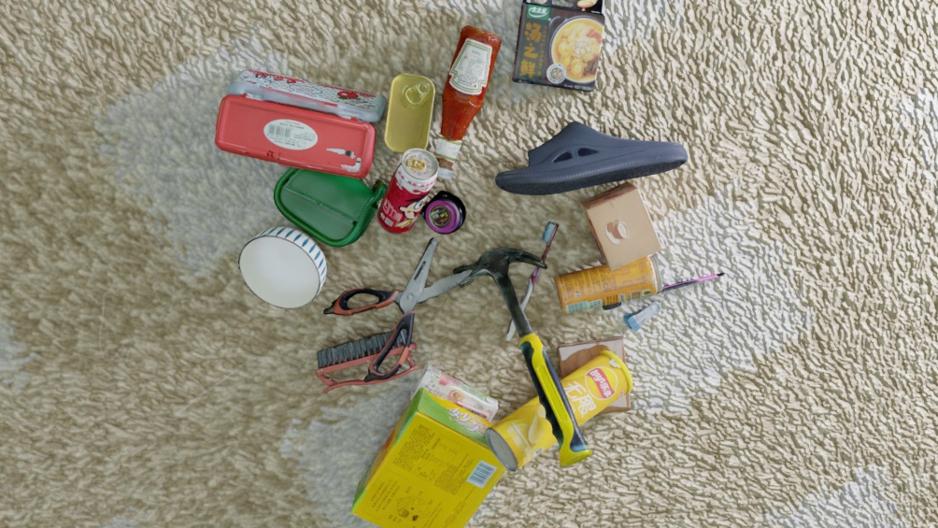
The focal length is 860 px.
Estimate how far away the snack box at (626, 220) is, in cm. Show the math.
Edges: (607, 190), (636, 260)
True size parallel to the image plane ≈ 10.5 cm
Size in pixels = sqrt((636 - 607)^2 + (260 - 190)^2) = 76 px
Distance = focal length * true size / size in pixels = 860 * 10.5 / 76 = 118.8 cm
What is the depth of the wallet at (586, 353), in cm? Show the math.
Edges: (608, 337), (608, 412)
True size parallel to the image plane ≈ 11.2 cm
Size in pixels = 412 - 337 = 75 px
Distance = focal length * true size / size in pixels = 860 * 11.2 / 75 = 128.4 cm
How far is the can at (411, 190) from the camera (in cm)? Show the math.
Edges: (426, 150), (390, 232)
True size parallel to the image plane ≈ 12.0 cm
Size in pixels = sqrt((426 - 390)^2 + (232 - 150)^2) = 90 px
Distance = focal length * true size / size in pixels = 860 * 12.0 / 90 = 114.7 cm
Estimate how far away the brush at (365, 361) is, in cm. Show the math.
Edges: (315, 373), (416, 346)
True size parallel to the image plane ≈ 15.0 cm
Size in pixels = sqrt((416 - 315)^2 + (373 - 346)^2) = 105 px
Distance = focal length * true size / size in pixels = 860 * 15.0 / 105 = 122.9 cm
